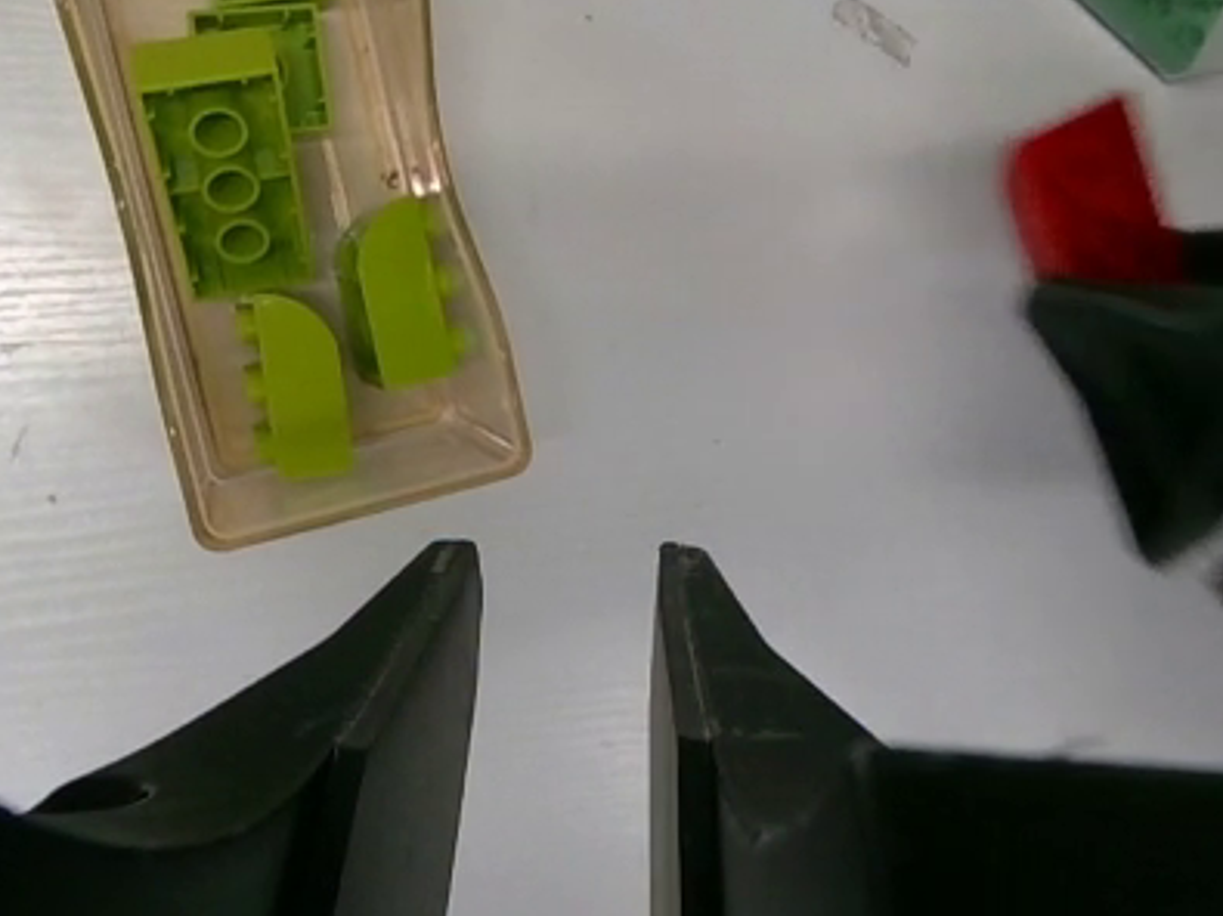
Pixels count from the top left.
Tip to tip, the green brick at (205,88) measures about 66 mm.
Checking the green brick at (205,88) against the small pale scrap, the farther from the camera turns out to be the small pale scrap.
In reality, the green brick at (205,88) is 30 mm wide.
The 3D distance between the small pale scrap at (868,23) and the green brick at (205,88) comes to 207 mm.
